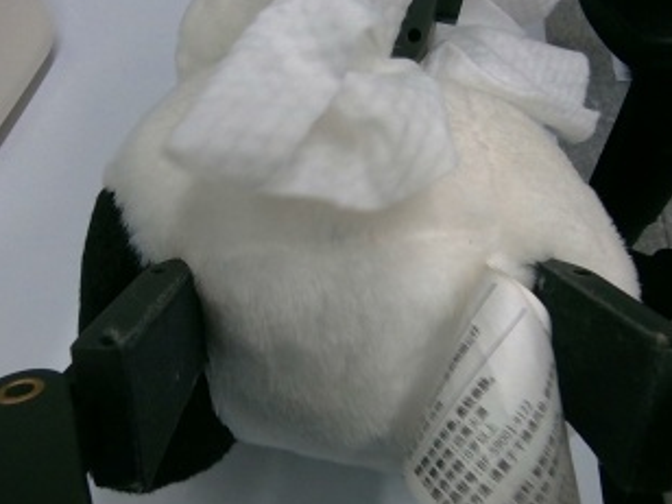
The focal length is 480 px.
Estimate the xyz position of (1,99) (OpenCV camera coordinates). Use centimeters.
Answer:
(-18.3, -8.4, 25.2)

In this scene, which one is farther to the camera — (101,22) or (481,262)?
(101,22)

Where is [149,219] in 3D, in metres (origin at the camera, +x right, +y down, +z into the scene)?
(-0.039, -0.007, 0.097)

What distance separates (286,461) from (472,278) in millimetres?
134

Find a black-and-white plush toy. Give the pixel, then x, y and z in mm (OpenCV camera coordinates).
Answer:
(350,319), at (3, 14, 101)

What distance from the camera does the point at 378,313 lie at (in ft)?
0.327

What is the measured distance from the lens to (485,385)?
7.4 centimetres

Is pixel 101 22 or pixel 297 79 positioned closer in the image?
pixel 297 79

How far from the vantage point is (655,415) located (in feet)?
0.220

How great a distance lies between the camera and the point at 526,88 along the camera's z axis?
0.406 ft

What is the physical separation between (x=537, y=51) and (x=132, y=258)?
0.388 feet

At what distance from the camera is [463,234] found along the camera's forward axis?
0.304 ft

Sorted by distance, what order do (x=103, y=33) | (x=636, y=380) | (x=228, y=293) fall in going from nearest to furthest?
(x=636, y=380) < (x=228, y=293) < (x=103, y=33)

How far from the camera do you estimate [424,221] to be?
101 mm

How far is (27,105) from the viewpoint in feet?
0.892

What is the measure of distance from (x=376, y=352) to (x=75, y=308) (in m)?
0.173

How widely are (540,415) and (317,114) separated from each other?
60 mm

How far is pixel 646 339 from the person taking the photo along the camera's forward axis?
66mm
